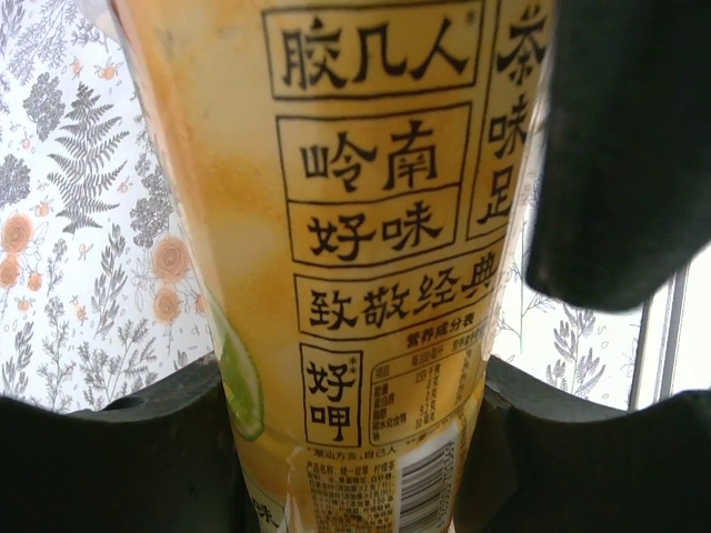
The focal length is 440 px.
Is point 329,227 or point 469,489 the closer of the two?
point 329,227

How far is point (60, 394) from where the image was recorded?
415mm

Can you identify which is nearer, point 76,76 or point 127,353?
point 127,353

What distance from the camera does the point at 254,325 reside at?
6.1 centimetres

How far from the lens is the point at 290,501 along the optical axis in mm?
81

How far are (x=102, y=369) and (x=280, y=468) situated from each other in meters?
0.401

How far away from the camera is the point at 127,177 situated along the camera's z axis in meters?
0.420

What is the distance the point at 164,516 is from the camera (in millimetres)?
63

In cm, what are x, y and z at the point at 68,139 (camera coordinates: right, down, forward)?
(-29.2, -13.2, 44.5)

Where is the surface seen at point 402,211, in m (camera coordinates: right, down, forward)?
(0.006, -0.007, 0.051)

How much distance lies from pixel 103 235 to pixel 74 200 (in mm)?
55

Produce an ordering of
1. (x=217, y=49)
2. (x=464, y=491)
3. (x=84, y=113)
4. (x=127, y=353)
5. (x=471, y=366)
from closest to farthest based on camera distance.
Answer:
1. (x=217, y=49)
2. (x=471, y=366)
3. (x=464, y=491)
4. (x=127, y=353)
5. (x=84, y=113)

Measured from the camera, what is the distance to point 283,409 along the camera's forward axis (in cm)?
6.7

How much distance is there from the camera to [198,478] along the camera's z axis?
2.84 inches

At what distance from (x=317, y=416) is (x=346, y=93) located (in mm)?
46

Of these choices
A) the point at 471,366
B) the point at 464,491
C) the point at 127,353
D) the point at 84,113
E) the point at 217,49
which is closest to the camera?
the point at 217,49

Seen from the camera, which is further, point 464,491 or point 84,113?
point 84,113

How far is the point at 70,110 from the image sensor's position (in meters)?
0.448

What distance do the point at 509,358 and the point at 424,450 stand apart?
0.260 m

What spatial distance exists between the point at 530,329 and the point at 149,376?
32.6 cm

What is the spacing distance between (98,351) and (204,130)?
435 millimetres

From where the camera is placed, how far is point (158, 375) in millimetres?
389

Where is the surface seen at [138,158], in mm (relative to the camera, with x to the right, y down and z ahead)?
(-206, -106, 419)
